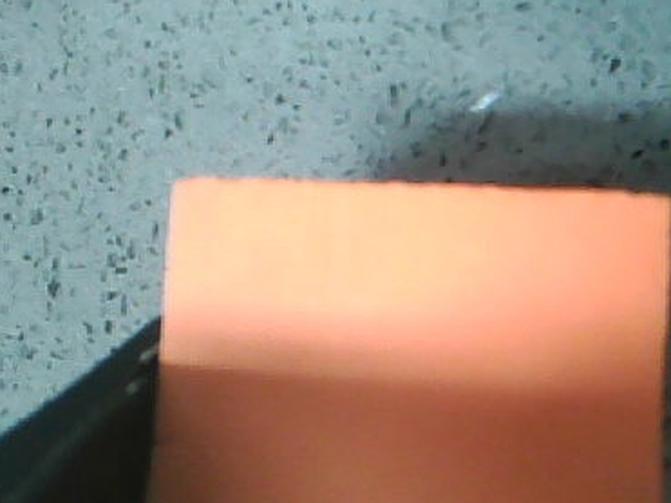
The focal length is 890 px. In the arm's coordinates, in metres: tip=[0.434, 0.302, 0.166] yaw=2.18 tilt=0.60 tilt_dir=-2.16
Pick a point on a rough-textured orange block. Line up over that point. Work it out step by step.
Rough-textured orange block: pixel (411, 373)
Where the gripper would land: (481, 375)
Offset right in the picture: about -0.003 m
Offset up in the picture: about 0.001 m
Picture right, in the arm's axes = (cos(yaw), sin(yaw)) = (cos(2.18), sin(2.18)) = (-0.572, 0.820)
Picture up, in the arm's axes = (-sin(yaw), cos(yaw)) = (-0.820, -0.572)
Move = offset right * picture right + offset up * picture up = -0.003 * (-0.572, 0.820) + 0.001 * (-0.820, -0.572) = (0.001, -0.003) m
New position = tip + move = (0.434, 0.302) + (0.001, -0.003) = (0.435, 0.299) m
Distance to move = sqrt(0.001^2 + (-0.003)^2) = 0.003 m
Lined up to begin with (within 0.02 m)? 0.003 < 0.02, so yes
